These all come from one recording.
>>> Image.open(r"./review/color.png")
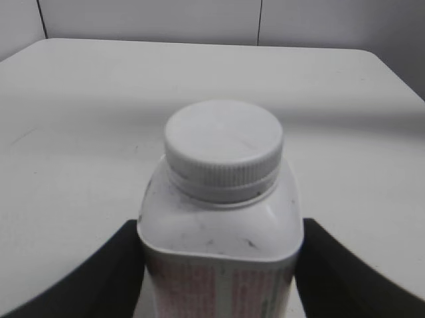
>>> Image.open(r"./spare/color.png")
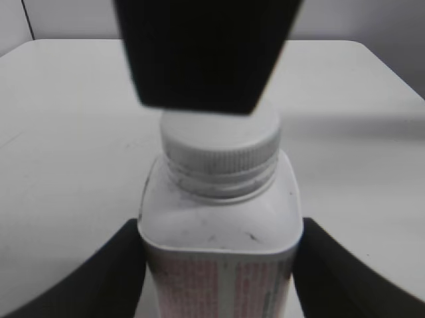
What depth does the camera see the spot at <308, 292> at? 10.5 cm
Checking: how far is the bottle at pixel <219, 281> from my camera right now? 10.4 cm
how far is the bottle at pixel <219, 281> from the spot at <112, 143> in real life 24.1 cm
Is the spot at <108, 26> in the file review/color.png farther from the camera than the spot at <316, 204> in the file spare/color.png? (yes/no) yes
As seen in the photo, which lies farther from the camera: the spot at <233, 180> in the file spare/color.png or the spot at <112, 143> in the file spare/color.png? the spot at <112, 143> in the file spare/color.png
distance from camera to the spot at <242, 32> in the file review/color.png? 58.7 cm
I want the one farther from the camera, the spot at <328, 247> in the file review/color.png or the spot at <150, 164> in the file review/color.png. the spot at <150, 164> in the file review/color.png
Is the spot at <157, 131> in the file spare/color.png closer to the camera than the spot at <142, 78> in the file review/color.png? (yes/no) yes
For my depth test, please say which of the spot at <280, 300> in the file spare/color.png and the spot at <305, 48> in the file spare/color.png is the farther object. the spot at <305, 48> in the file spare/color.png
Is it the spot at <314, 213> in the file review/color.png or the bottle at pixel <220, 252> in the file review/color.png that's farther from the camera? the spot at <314, 213> in the file review/color.png
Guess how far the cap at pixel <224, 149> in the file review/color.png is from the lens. 9.3 cm
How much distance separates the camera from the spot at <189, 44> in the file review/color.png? 59.3 cm
